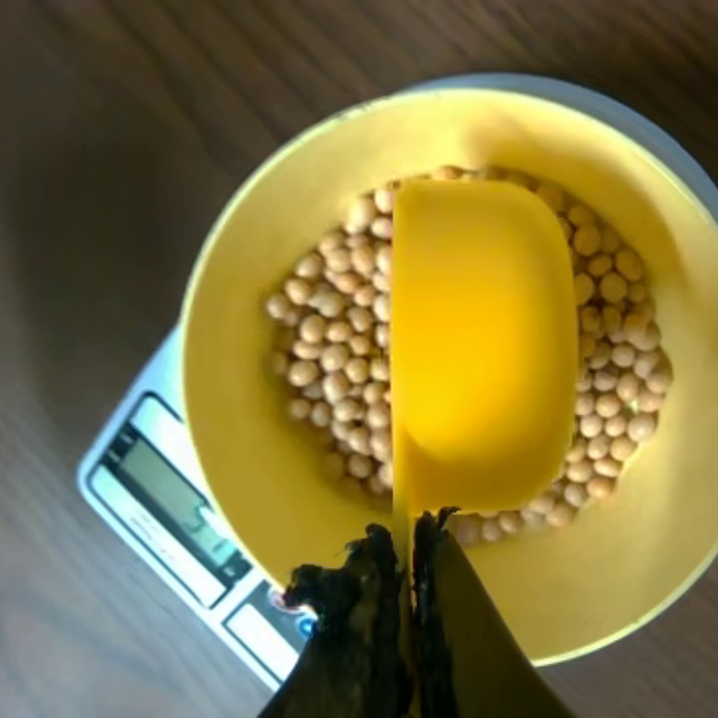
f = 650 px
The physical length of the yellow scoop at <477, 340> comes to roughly 6 cm.
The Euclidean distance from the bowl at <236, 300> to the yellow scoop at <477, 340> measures 7 cm.
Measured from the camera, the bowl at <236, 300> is 15 cm away.
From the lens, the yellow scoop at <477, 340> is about 10 cm away.
